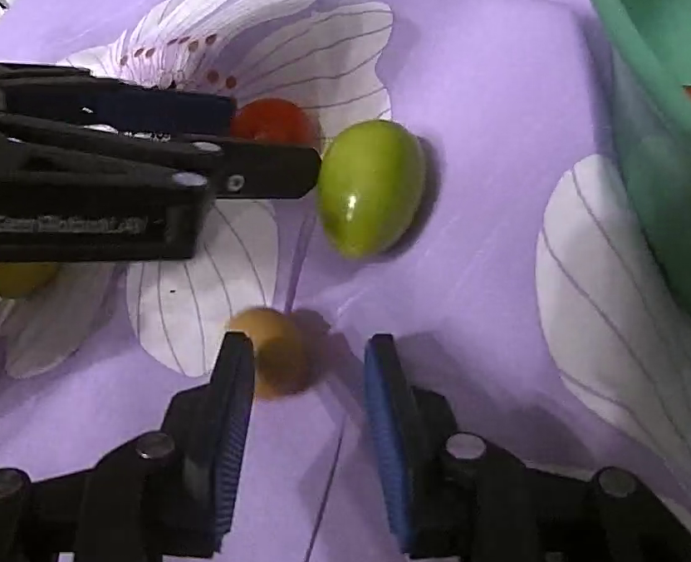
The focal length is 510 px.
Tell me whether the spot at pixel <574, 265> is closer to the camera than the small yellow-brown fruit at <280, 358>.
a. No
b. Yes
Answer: b. Yes
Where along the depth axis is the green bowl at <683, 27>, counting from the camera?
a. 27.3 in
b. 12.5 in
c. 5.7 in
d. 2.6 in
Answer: c. 5.7 in
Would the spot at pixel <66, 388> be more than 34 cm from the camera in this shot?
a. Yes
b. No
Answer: b. No
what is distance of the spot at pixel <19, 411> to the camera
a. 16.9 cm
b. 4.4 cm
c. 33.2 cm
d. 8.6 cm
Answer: a. 16.9 cm
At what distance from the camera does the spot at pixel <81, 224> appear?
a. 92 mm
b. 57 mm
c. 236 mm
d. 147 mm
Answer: a. 92 mm
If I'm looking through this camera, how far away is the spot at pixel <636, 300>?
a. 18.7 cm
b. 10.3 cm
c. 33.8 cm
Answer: b. 10.3 cm
